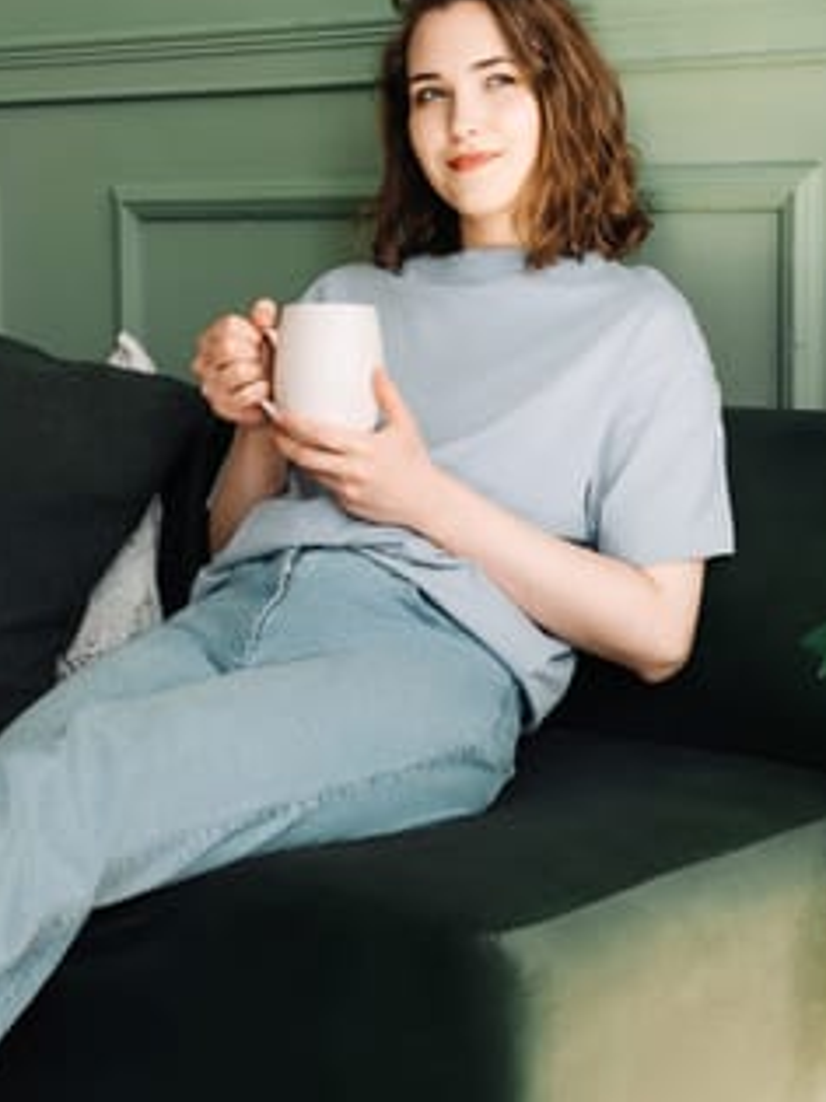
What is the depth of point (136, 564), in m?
2.373
